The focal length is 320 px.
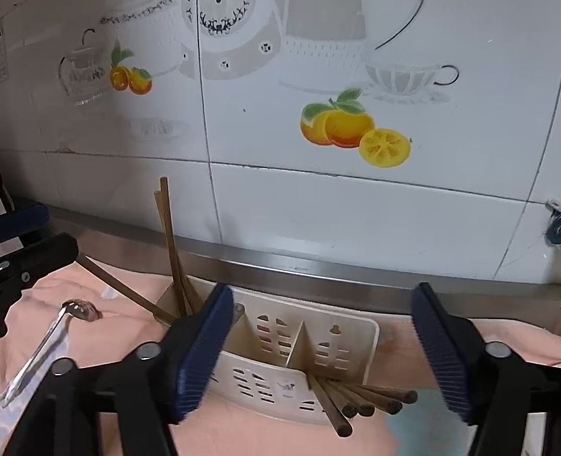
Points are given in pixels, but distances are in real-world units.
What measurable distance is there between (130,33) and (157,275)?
0.309 m

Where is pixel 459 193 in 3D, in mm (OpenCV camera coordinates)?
(167, -31, 266)

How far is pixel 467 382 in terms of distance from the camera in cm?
6.9

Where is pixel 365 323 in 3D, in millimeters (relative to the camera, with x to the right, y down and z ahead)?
(70, 82, 258)

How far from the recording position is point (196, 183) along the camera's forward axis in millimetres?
350

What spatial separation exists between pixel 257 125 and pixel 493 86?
21.4 cm

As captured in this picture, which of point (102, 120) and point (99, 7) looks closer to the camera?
point (99, 7)

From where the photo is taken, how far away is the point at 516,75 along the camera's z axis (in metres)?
0.186

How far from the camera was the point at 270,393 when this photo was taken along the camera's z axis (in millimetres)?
272

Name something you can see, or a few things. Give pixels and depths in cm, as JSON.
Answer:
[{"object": "peach towel", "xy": [268, 451], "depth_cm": 28.5}, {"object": "metal spoon", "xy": [78, 309], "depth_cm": 40.4}, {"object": "cream utensil holder", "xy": [300, 352], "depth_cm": 30.0}]

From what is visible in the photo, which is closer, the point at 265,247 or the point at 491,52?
the point at 491,52

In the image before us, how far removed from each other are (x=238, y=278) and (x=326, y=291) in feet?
0.344

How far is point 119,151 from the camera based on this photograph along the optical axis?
357 mm

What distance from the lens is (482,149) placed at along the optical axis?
0.771 feet

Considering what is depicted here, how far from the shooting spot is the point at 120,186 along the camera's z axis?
15.46 inches

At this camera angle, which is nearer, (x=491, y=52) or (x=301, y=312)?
(x=491, y=52)

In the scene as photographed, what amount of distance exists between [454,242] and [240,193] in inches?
9.14

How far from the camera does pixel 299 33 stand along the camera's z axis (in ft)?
0.743
